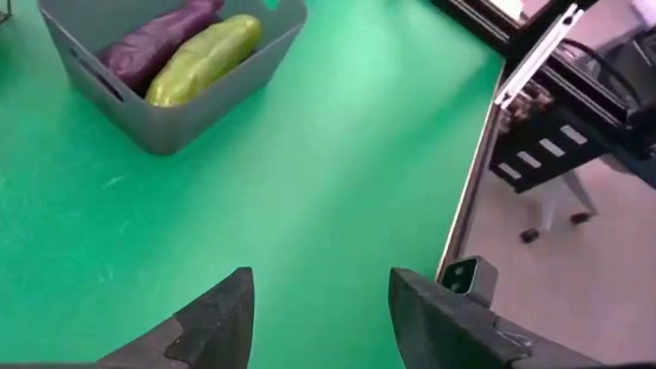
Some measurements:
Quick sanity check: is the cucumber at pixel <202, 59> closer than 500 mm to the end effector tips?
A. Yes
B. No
A. Yes

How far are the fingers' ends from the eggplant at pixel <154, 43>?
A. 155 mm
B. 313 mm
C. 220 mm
B. 313 mm

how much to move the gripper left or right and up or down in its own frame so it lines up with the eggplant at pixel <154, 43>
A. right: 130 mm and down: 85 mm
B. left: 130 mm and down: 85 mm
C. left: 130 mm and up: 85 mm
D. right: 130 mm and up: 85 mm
C. left: 130 mm and up: 85 mm

